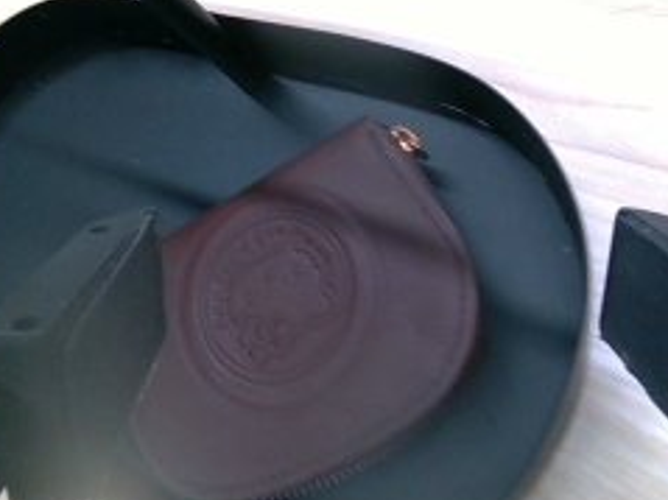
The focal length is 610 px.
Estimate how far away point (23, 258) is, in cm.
25.8
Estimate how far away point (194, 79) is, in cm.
25.5
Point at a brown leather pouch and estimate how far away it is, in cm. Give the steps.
Pixel: (320, 325)
Opposite edges: (133, 428), (457, 229)
Apparent size = √((457 - 133)² + (428 - 229)²) = 380 px
Physical size ≈ 10.6 cm
Depth = focal length × physical size / apparent size = 610 × 10.6 / 380 = 17.0 cm
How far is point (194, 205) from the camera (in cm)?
22.9
